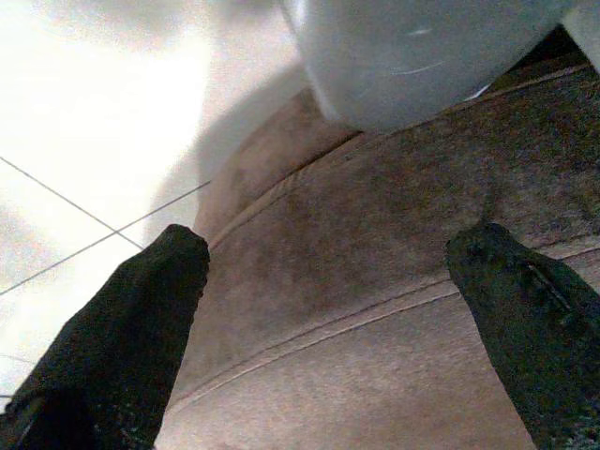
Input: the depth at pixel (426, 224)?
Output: Around 9.2 inches.
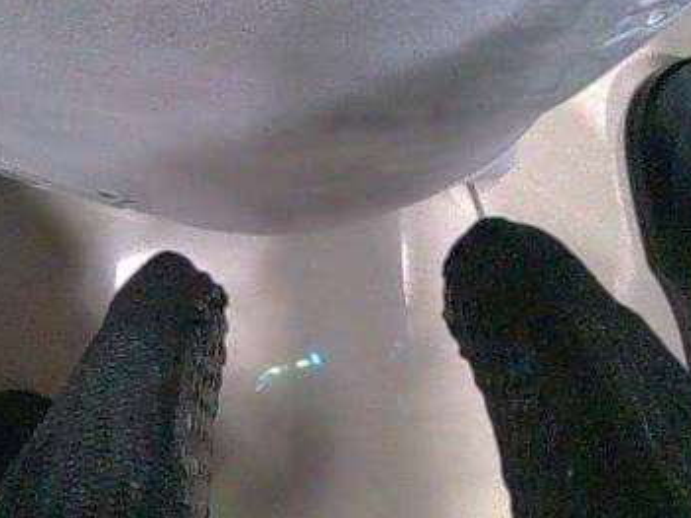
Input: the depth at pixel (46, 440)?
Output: Around 2.6 inches.
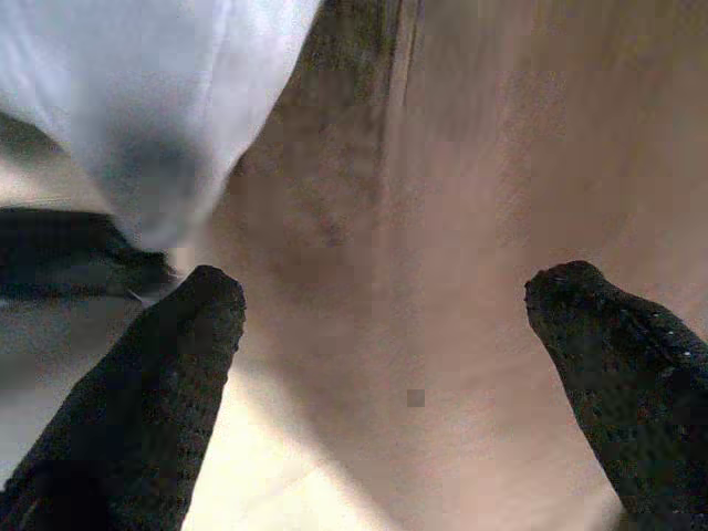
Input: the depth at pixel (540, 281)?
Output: Around 3.9 inches.
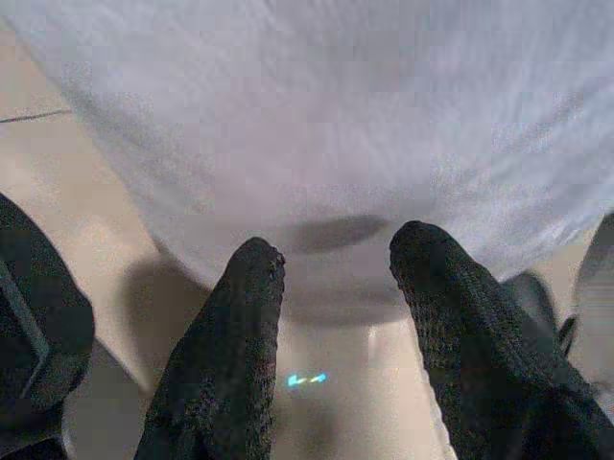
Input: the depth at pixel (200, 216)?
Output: Around 5.7 inches.
